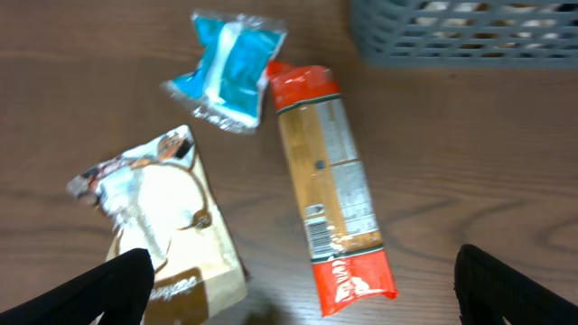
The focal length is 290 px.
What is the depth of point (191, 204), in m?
0.354
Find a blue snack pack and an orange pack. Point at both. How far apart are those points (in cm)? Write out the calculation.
Blue snack pack: at (221, 89), depth ≈ 33.0 cm
Orange pack: at (352, 272), depth ≈ 31.4 cm
Gap in the image plane ≈ 24.6 cm
Depth gap = 33.0 − 31.4 = 1.6 cm
Straight-line distance = √(gap in the image plane² + depth gap²) = √(24.6² + 1.6²) = 24.7 cm
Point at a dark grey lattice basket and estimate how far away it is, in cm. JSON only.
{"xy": [412, 32], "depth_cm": 29.4}
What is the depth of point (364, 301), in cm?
34.0
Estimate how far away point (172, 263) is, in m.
0.333
